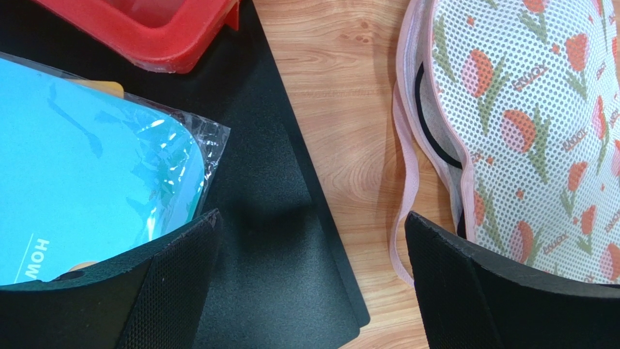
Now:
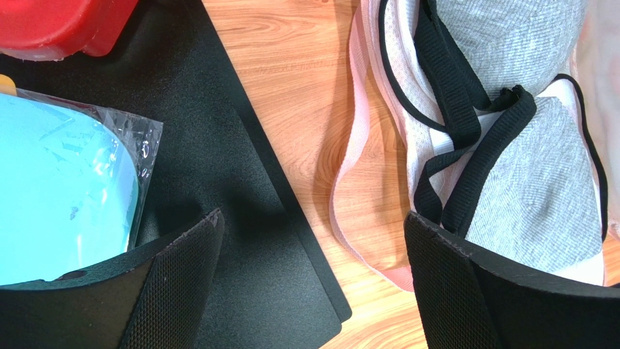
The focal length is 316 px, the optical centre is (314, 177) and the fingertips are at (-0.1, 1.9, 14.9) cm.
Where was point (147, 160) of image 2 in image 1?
[214, 157]
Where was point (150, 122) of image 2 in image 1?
[220, 127]
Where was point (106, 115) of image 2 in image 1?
[188, 118]
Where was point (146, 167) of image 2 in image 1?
[212, 163]
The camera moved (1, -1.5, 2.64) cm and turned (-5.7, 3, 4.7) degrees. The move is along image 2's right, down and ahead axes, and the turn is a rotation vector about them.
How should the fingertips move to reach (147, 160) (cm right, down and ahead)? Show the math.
In image 1: (214, 157)
Lens distortion: small
With the camera's turn undone = (214, 157) rotated by (5.7, -3, -4.7) degrees = (192, 134)
Shift in x = 192 - 147 = 45 px
Pixels from centre = 192 - 314 = -122 px
Depth = (focal length * move right - pixels from centre * move ahead) / shift = (316 * 1 - (-122) * 2.64) / 45 = (316 - (-322.08)) / 45 = 638.08 / 45 = 14.2 cm
Right of the camera = (x - centre x) * depth / focal length = (147 - 314) * 14.2 / 316 = -7.5 cm
Down from the camera = (y - centre y) * depth / focal length = (160 - 177) * 14.2 / 316 = -0.8 cm
From the fingertips = (right, down, depth) - fingertips = (-7.5, -0.8, 14.2) - (-0.1, 1.9, 14.9) = (-7.4, -2.7, -0.7) cm
Between the fingers? no
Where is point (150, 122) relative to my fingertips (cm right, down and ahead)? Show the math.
In image 1: (220, 127)
Lens distortion: small
With the camera's turn undone = (220, 127) rotated by (5.7, -3, -4.7) degrees = (194, 102)
Shift in x = 194 - 150 = 44 px
Pixels from centre = 194 - 314 = -120 px
Depth = (focal length * move right - pixels from centre * move ahead) / shift = (316 * 1 - (-120) * 2.64) / 44 = (316 - (-316.8)) / 44 = 632.8 / 44 = 14.4 cm
Right of the camera = (x - centre x) * depth / focal length = (150 - 314) * 14.4 / 316 = -7.5 cm
Down from the camera = (y - centre y) * depth / focal length = (122 - 177) * 14.4 / 316 = -2.5 cm
From the fingertips = (right, down, depth) - fingertips = (-7.5, -2.5, 14.4) - (-0.1, 1.9, 14.9) = (-7.4, -4.4, -0.5) cm
Between the fingers? no
